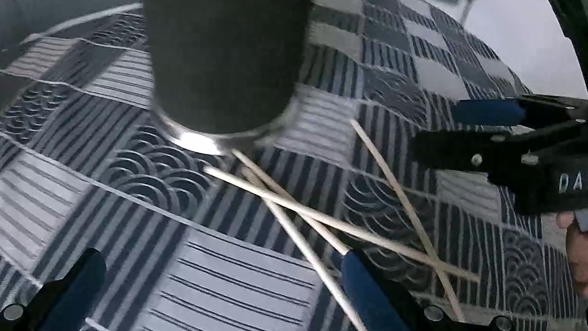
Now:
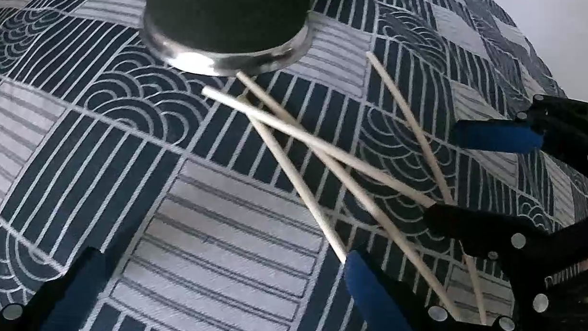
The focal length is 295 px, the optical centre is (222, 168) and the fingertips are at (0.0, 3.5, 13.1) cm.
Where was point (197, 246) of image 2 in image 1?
[206, 301]
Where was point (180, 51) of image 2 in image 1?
[184, 132]
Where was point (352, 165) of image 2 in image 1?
[337, 226]
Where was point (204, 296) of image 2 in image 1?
out of view
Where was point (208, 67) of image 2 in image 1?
[208, 146]
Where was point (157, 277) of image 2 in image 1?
[173, 327]
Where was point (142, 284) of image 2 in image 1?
out of view
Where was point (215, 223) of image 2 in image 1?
[220, 282]
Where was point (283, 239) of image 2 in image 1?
[278, 293]
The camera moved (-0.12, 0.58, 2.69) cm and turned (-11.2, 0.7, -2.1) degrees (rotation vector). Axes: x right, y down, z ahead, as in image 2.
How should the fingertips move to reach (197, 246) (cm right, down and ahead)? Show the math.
Same point in image 1: (206, 301)
Lens distortion: too large to triangulate
Depth by eye ≈ 12.0 cm
Right of the camera = (x - centre x) * depth / focal length = (197 - 222) * 12.0 / 295 = -1.0 cm
Down from the camera = (y - centre y) * depth / focal length = (246 - 168) * 12.0 / 295 = 3.2 cm
From the fingertips = (right, down, depth) - fingertips = (-1.0, 3.2, 12.0) - (0.0, 3.5, 13.1) = (-1.0, -0.3, -1.1) cm
Is that point where the fingertips would close? yes
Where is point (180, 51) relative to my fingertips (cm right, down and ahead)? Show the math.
Same point in image 1: (184, 132)
Lens distortion: too large to triangulate
Depth by eye ≈ 15.9 cm
Right of the camera ≈ -2.4 cm
Down from the camera ≈ -6.7 cm
From the fingertips = (right, down, depth) - fingertips = (-2.4, -6.7, 15.9) - (0.0, 3.5, 13.1) = (-2.4, -10.2, 2.8) cm
Is that point where the fingertips would close? no
